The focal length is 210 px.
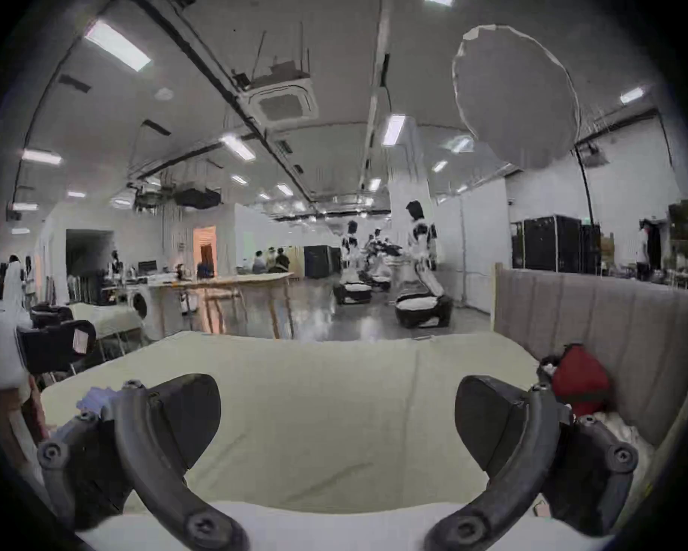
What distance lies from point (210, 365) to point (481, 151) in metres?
9.464

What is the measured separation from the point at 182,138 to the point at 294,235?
5498 mm

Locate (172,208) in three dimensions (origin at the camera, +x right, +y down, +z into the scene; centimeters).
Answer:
(-640.3, -252.0, 601.4)

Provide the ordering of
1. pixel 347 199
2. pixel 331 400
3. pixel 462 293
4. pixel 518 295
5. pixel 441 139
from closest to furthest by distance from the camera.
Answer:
pixel 331 400 < pixel 518 295 < pixel 462 293 < pixel 441 139 < pixel 347 199

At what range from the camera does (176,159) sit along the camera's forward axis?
3.730 m

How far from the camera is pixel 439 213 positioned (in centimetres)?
367.7

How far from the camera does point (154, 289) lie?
1921mm

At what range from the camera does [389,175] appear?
575.7 centimetres

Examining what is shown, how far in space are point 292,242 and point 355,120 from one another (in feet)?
16.823

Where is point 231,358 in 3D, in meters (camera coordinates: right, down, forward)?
(-0.533, 0.393, 0.867)

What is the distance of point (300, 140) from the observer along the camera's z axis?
6.269 meters

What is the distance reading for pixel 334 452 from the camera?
378 millimetres

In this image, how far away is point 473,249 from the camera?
2774 mm

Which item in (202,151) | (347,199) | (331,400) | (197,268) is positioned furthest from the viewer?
(347,199)

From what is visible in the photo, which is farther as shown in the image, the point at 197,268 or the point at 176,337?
the point at 197,268

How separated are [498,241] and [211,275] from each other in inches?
146.74

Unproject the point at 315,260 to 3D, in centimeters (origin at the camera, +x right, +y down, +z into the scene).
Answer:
(-114.2, -57.9, 834.8)

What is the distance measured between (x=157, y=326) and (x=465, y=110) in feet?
12.132

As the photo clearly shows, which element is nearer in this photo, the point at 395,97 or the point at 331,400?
the point at 331,400

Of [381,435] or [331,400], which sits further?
[331,400]

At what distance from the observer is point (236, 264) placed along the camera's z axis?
21.938 ft

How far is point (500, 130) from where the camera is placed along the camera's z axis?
83.4cm

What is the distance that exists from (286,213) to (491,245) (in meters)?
7.597
